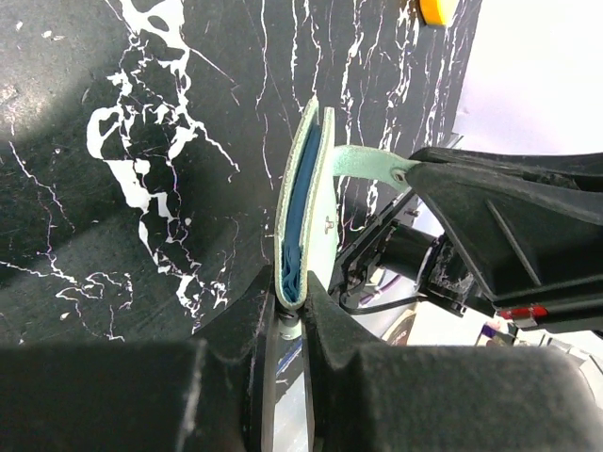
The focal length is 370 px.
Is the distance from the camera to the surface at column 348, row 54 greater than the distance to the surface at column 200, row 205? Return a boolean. True
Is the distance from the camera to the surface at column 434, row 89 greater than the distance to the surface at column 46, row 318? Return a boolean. True
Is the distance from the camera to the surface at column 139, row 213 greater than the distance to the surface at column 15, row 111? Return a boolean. True
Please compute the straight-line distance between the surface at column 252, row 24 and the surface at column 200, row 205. Approximately 9.8 cm
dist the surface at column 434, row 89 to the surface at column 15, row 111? Approximately 44.3 cm
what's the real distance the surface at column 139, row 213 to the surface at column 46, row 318 Approximately 5.8 cm
